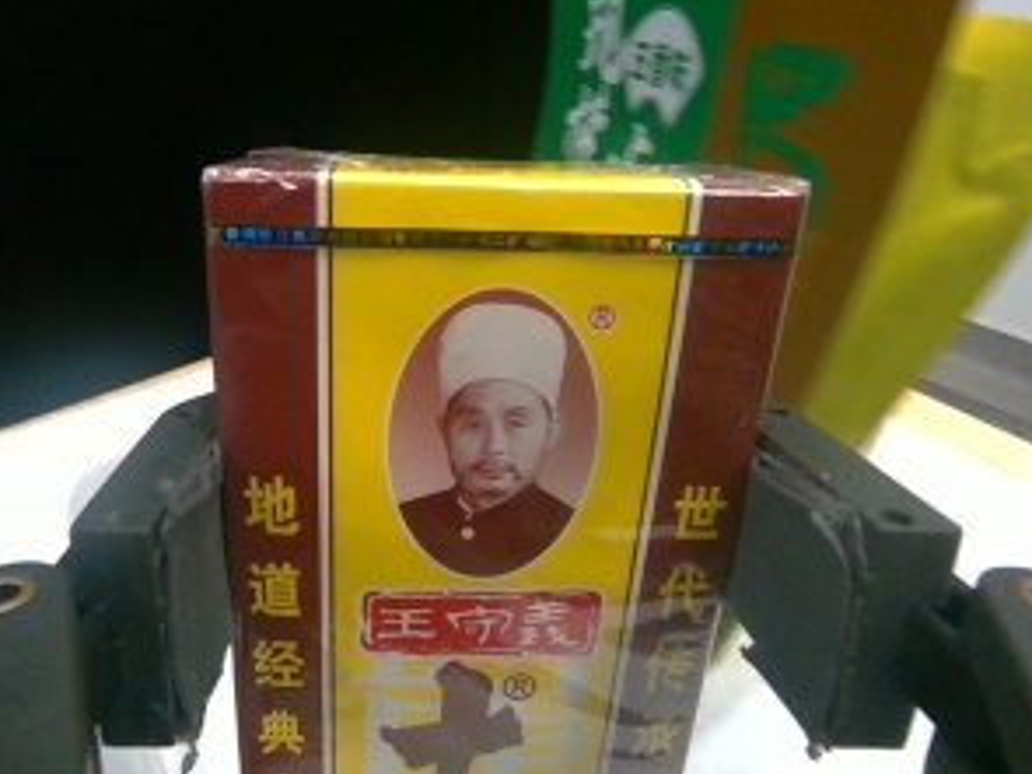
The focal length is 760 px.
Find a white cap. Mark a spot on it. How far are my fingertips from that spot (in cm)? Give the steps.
Where the fingertips would meet: pixel (464, 442), depth ≈ 11.2 cm
White cap: pixel (502, 337), depth ≈ 7.7 cm
Ahead = object depth − fingertip depth = 7.7 − 11.2 = -3.5 cm
Right of the fingertips ≈ 0.1 cm
Down from the fingertips ≈ -1.3 cm
Distance = √(ahead² + right² + down²) = √((-3.5)² + 0.1² + (-1.3)²) = 3.7 cm
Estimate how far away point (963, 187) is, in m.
0.160
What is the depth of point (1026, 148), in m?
0.147
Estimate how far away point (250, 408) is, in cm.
7.8
